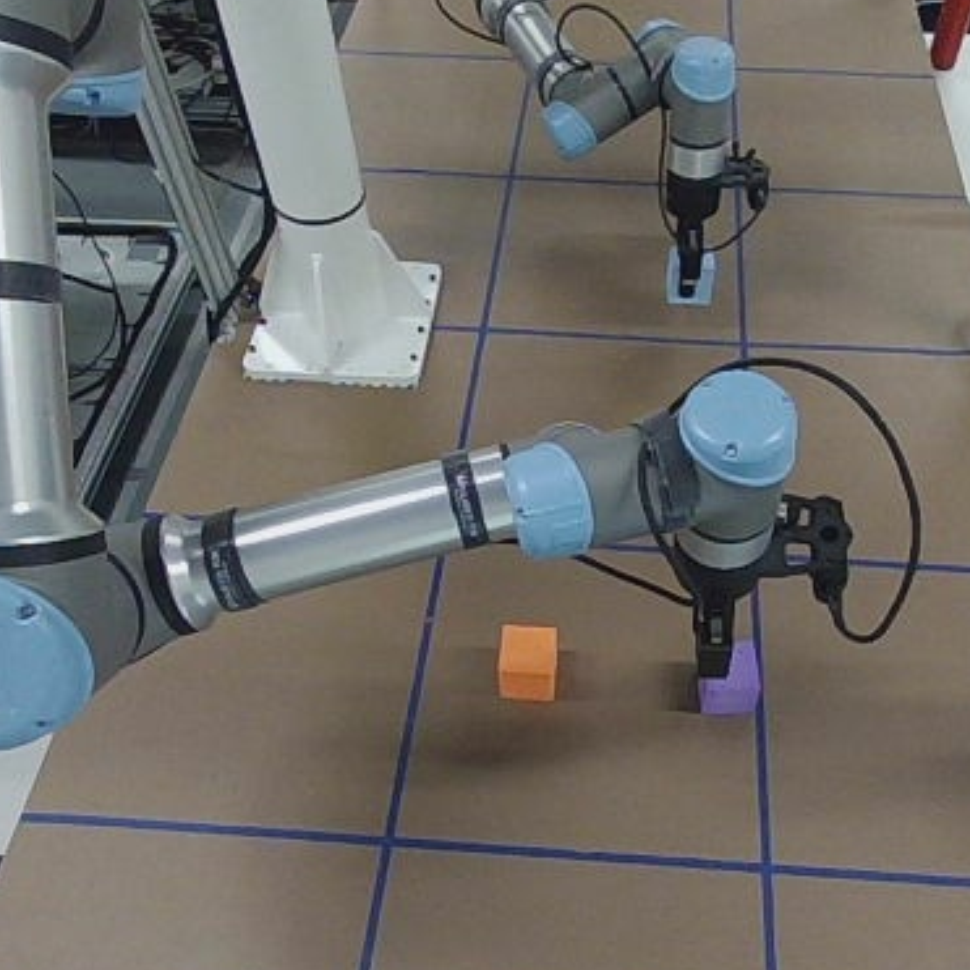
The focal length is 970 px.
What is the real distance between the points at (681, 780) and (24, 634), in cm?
68.9
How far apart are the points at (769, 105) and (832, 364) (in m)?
0.705
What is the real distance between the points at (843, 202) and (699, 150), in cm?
53.9
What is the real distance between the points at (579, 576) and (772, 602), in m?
0.242
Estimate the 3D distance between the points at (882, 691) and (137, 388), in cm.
208.5
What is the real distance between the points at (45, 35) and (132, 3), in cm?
16.1
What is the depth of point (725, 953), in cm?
95.6
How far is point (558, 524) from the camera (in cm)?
62.5
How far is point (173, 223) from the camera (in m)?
1.324
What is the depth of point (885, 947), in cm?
95.8
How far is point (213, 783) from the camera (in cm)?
105.7
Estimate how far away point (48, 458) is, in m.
0.593
